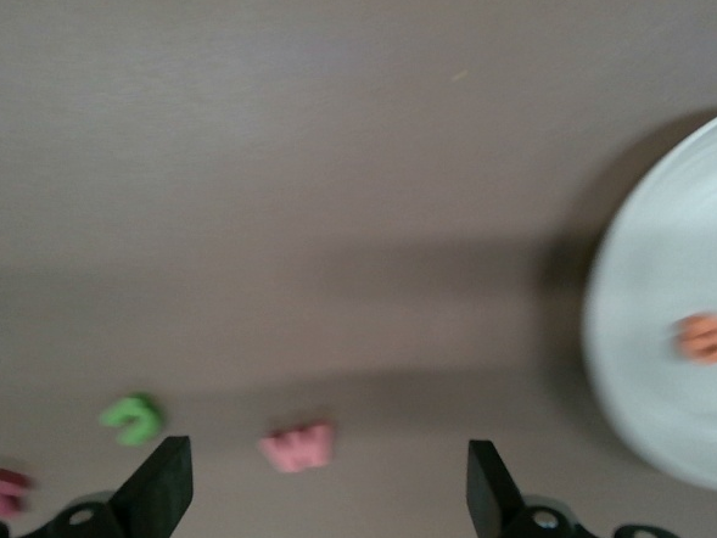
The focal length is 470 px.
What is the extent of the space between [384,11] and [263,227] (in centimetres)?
11.6

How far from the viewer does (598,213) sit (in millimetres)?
232

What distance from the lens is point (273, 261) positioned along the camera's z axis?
24.1 cm

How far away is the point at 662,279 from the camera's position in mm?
231

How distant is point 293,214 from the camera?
0.774 feet

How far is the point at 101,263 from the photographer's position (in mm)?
243

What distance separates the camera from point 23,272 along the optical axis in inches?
9.62

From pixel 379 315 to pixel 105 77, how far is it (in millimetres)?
176

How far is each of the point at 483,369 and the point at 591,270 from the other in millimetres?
75

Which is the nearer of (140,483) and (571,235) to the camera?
(140,483)

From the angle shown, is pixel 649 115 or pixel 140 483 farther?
pixel 649 115

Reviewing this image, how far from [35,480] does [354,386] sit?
0.193 metres

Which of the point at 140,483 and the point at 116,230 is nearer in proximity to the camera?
the point at 140,483

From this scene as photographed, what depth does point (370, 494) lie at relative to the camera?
265 mm

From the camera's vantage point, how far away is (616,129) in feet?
0.735

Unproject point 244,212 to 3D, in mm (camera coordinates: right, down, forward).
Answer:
(-57, -28, 236)

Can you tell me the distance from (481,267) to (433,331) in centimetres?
4.1

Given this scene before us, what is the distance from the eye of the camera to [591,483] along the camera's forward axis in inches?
10.26

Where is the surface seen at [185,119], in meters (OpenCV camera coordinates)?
(-0.083, -0.072, 0.228)

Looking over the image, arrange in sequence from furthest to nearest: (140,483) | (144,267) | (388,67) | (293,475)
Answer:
1. (293,475)
2. (144,267)
3. (388,67)
4. (140,483)

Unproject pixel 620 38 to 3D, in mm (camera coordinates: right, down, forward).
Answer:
(121, -107, 217)

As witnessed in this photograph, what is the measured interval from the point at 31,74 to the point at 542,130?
0.805 ft

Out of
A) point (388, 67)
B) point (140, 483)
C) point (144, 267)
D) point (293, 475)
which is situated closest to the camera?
point (140, 483)
